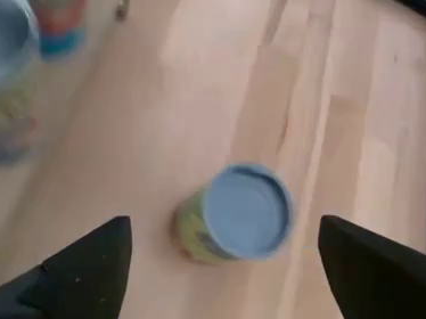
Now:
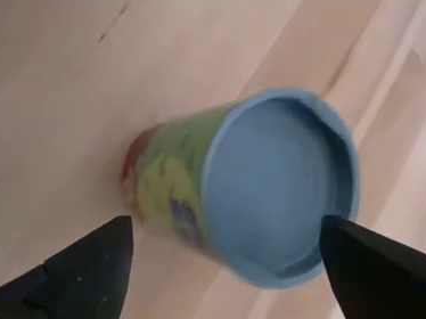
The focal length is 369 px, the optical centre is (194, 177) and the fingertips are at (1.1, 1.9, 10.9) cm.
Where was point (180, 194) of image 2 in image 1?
[199, 228]
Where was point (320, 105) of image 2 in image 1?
[254, 166]
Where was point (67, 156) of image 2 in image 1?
[140, 233]
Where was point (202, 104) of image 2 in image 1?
[202, 179]
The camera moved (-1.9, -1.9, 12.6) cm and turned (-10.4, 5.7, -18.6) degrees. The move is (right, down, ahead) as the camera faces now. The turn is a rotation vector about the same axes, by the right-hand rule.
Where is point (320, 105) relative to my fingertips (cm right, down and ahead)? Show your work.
In image 1: (254, 166)
Lens distortion: small
With the camera's turn undone = (254, 166) rotated by (10.4, -5.7, 18.6) degrees = (229, 114)
Parallax in x = 229 − 320 = -91 px
Pixels from centre = 229 − 194 = 35 px
Depth = (focal length × move right − pixels from centre × move ahead) ÷ parallax = (369 × (-1.9) − 35 × 12.6) ÷ (-91) = (-701.1 − 441) ÷ (-91) = -1142.1 ÷ (-91) = 12.6 cm
Right of the camera = (x − centre x) × depth ÷ focal length = (320 − 194) × 12.6 ÷ 369 = 4.3 cm
Down from the camera = (y − centre y) × depth ÷ focal length = (105 − 177) × 12.6 ÷ 369 = -2.5 cm
From the fingertips = (right, down, depth) − fingertips = (4.3, -2.5, 12.6) − (1.1, 1.9, 10.9) = (3.2, -4.4, 1.7) cm
Would closing now pinch that exact spot? no
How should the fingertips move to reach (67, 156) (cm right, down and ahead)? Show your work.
In image 1: (140, 233)
Lens distortion: small
With the camera's turn undone = (140, 233) rotated by (10.4, -5.7, 18.6) degrees = (98, 141)
Parallax in x = 98 − 67 = 31 px
Pixels from centre = 98 − 194 = -96 px
Depth = (focal length × move right − pixels from centre × move ahead) ÷ parallax = (369 × (-1.9) − (-96) × 12.6) ÷ 31 = (-701.1 − (-1209.6)) ÷ 31 = 508.5 ÷ 31 = 16.4 cm
Right of the camera = (x − centre x) × depth ÷ focal length = (67 − 194) × 16.4 ÷ 369 = -5.6 cm
Down from the camera = (y − centre y) × depth ÷ focal length = (156 − 177) × 16.4 ÷ 369 = -0.9 cm
From the fingertips = (right, down, depth) − fingertips = (-5.6, -0.9, 16.4) − (1.1, 1.9, 10.9) = (-6.7, -2.8, 5.5) cm
Would closing now pinch that exact spot? no
